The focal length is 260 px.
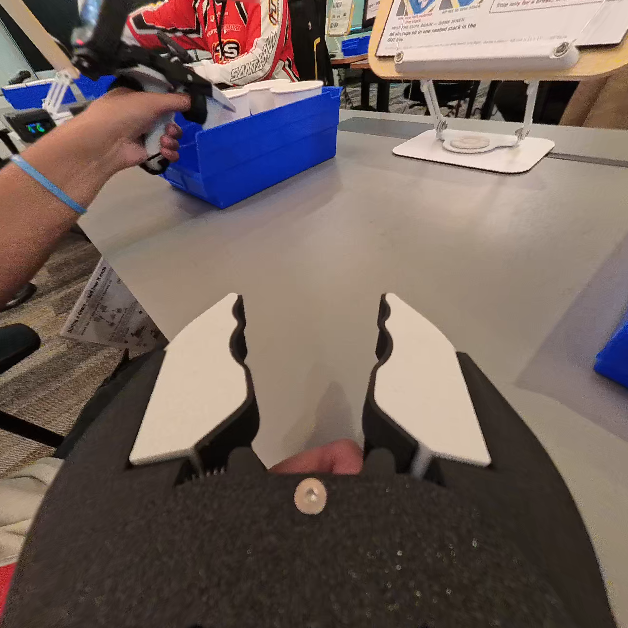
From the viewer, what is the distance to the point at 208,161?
0.346 meters

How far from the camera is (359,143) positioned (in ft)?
1.835

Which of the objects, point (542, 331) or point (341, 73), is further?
point (341, 73)

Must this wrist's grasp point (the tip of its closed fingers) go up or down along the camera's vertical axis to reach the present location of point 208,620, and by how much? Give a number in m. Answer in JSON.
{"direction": "down", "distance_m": 0.052}

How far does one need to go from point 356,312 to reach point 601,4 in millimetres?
399

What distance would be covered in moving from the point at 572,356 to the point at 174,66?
0.498 metres

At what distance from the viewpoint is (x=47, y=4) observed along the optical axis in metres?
2.349

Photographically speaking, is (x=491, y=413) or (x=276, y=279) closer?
(x=491, y=413)

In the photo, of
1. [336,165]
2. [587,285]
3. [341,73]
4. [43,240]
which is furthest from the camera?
[341,73]

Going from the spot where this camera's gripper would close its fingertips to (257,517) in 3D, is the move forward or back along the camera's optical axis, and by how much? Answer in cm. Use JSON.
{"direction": "back", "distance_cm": 9.7}

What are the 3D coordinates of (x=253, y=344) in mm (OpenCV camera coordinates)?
(-50, 26, 220)

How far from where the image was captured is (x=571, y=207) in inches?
12.18

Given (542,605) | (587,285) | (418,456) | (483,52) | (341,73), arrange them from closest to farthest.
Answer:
(542,605)
(418,456)
(587,285)
(483,52)
(341,73)

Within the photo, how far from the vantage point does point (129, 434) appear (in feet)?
0.207

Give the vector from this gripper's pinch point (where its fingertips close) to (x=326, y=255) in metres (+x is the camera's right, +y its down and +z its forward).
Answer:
(0.015, -0.055, 0.151)

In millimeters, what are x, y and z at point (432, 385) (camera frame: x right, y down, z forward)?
(35, 21, 77)

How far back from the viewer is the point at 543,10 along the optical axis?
0.289 metres

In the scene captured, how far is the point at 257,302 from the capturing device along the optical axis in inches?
10.03

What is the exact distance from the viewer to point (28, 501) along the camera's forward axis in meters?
0.247

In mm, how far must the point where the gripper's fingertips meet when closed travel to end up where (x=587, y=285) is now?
249

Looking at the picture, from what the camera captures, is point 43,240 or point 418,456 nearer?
point 418,456

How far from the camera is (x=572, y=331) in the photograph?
0.197 metres

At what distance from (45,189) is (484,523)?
1.389ft

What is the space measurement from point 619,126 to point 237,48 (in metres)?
1.606

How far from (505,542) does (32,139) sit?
1.073m

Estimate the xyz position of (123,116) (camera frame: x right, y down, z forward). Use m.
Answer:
(-0.222, -0.229, 0.306)
